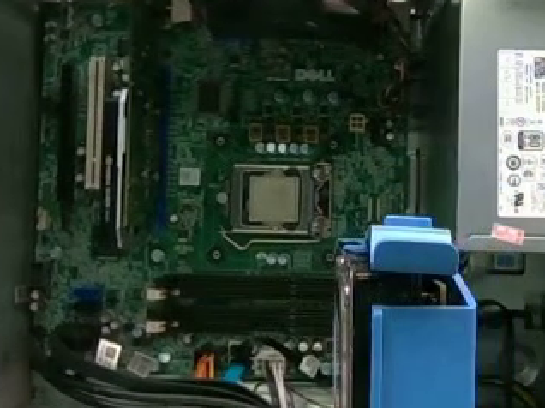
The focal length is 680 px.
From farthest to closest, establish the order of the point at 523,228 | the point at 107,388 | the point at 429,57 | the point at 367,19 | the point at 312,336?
the point at 312,336, the point at 429,57, the point at 107,388, the point at 367,19, the point at 523,228

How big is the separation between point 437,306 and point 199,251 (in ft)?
1.088

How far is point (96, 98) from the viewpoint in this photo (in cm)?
45.2

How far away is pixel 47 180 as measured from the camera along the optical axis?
465 millimetres

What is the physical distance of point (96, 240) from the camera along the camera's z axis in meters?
0.461

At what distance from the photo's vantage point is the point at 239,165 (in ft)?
1.480

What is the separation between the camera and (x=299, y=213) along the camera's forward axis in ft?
1.463

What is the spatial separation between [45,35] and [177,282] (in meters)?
0.186

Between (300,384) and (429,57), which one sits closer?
(429,57)

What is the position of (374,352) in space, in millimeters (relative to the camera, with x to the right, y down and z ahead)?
(19, 28, 126)

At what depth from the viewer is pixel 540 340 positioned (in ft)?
1.453

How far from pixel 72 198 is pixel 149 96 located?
0.093 meters

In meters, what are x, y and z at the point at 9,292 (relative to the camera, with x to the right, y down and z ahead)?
(-0.161, 0.055, 0.439)

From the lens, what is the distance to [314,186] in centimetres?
44.8

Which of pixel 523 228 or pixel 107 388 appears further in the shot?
pixel 107 388

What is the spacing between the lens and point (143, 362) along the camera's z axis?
39.4cm

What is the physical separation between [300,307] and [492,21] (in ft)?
0.731

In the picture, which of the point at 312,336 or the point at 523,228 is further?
the point at 312,336

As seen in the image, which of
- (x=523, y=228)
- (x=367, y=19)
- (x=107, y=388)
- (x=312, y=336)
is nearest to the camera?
(x=523, y=228)

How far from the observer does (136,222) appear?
1.351ft

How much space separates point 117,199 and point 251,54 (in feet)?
0.454

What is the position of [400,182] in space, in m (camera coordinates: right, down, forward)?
(0.086, -0.014, 0.446)

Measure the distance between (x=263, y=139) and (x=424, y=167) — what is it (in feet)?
0.356
